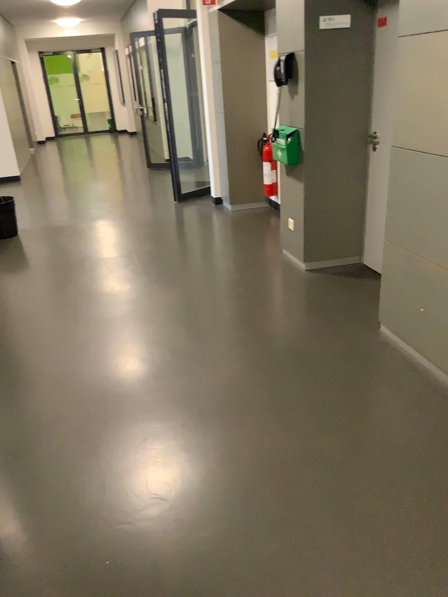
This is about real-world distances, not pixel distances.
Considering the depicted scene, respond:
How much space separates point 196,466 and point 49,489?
1.96 ft

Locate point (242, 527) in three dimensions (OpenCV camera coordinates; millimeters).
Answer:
(70, 840, 1766)

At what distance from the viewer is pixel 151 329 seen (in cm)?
323

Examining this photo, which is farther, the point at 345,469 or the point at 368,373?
the point at 368,373

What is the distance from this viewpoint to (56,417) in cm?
243

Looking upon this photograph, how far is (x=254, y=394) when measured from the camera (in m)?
2.51

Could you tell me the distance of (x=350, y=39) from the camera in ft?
11.0

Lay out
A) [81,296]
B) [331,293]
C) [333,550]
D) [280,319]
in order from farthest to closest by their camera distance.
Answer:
[81,296], [331,293], [280,319], [333,550]

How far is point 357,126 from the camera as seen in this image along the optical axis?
11.8ft

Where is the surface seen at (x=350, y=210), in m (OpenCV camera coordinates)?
(0.99, -0.64, 3.84)

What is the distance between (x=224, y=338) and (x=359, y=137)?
182 cm

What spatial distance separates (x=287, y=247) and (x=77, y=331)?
1852 mm

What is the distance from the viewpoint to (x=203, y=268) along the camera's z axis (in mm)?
4164

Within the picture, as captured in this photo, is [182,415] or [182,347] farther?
[182,347]

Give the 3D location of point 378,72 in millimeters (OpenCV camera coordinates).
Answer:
(1043, -1478, 3326)

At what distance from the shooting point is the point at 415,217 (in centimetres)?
243

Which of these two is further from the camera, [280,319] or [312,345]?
[280,319]

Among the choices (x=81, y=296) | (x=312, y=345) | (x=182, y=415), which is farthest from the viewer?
(x=81, y=296)

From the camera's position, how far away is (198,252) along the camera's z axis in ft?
14.9

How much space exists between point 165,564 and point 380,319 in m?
1.82

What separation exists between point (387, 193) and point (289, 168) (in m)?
1.30

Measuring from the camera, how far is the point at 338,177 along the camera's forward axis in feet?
12.3

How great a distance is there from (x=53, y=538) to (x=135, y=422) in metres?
0.67
